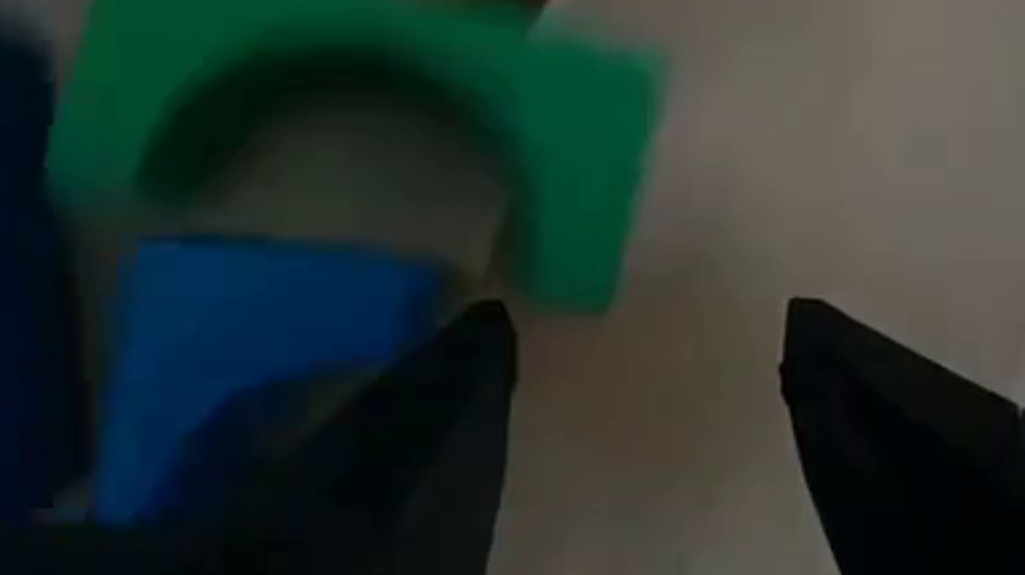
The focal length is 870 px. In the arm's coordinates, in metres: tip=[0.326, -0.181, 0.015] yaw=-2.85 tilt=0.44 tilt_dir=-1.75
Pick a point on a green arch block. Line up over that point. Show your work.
Green arch block: pixel (352, 6)
Spot straight below the gripper: (603, 315)
Gap right in the picture ~ -0.036 m
Gap up in the picture ~ 0.039 m
Picture right, in the arm's axes = (cos(yaw), sin(yaw)) = (cos(-2.85), sin(-2.85)) = (-0.958, -0.287)
Picture up, in the arm's axes = (-sin(yaw), cos(yaw)) = (0.287, -0.958)
Move = gap right * picture right + gap up * picture up = -0.036 * (-0.958, -0.287) + 0.039 * (0.287, -0.958) = (0.046, -0.027) m
New position = tip + move = (0.326, -0.181) + (0.046, -0.027) = (0.372, -0.208) m
Distance to move = sqrt(0.046**2 + (-0.027)**2) = 0.053 m
Lined up already (within 0.02 m)? 0.053 >= 0.02, so no
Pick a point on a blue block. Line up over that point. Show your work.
Blue block: pixel (246, 352)
Spot straight below the gripper: (603, 315)
Gap right in the picture ~ -0.048 m
Gap up in the picture ~ 0.001 m
Picture right, in the arm's axes = (cos(yaw), sin(yaw)) = (cos(-2.85), sin(-2.85)) = (-0.958, -0.287)
Picture up, in the arm's axes = (-sin(yaw), cos(yaw)) = (0.287, -0.958)
Move = gap right * picture right + gap up * picture up = -0.048 * (-0.958, -0.287) + 0.001 * (0.287, -0.958) = (0.046, 0.013) m
New position = tip + move = (0.326, -0.181) + (0.046, 0.013) = (0.372, -0.168) m
Distance to move = sqrt(0.046**2 + 0.013**2) = 0.048 m
Lined up already (within 0.02 m)? 0.048 >= 0.02, so no
